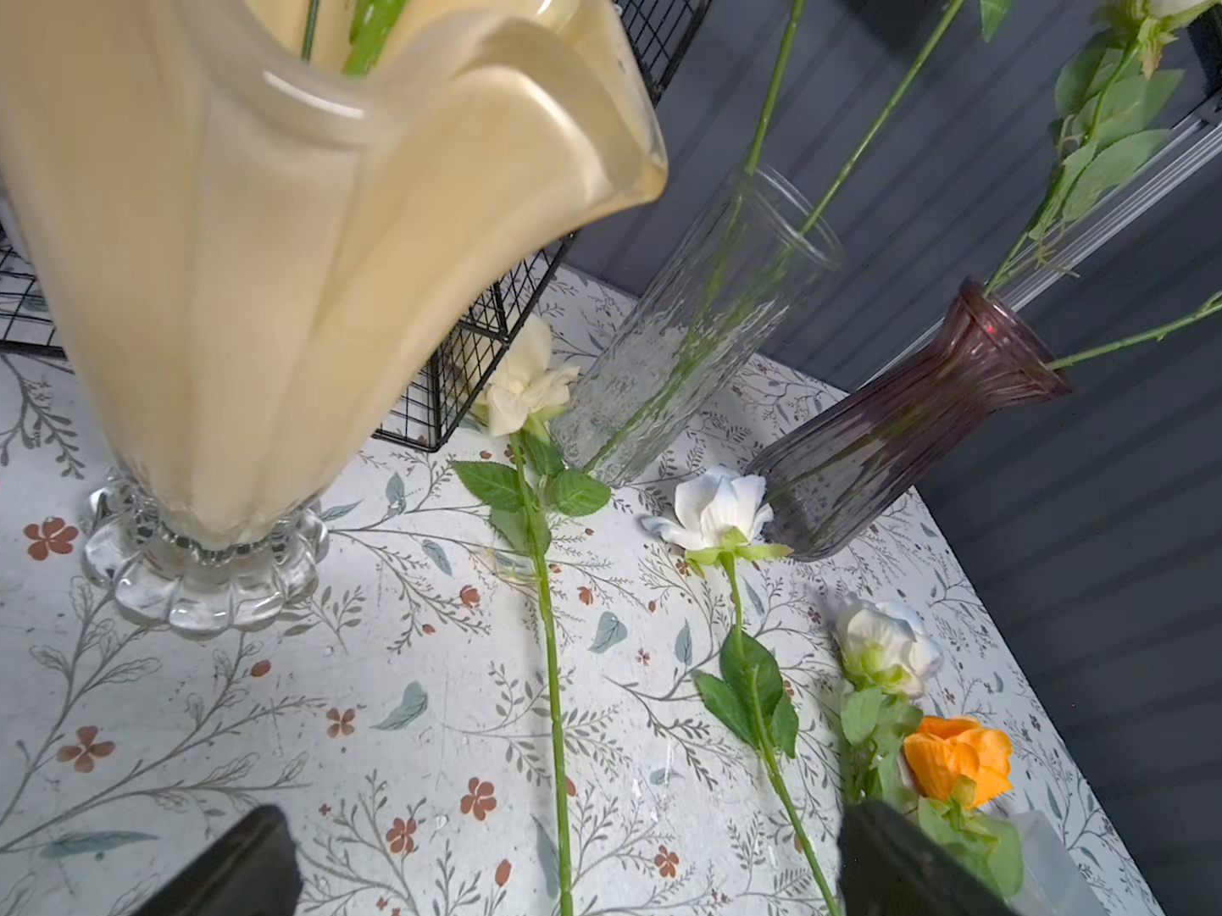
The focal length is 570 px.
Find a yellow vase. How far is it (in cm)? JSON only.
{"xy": [272, 217], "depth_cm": 9.5}
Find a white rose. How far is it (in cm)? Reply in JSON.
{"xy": [888, 651], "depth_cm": 41.1}
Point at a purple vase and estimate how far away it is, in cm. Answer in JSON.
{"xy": [860, 453], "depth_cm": 43.8}
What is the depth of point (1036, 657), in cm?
63.3
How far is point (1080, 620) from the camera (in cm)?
60.8
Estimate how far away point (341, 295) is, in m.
0.117
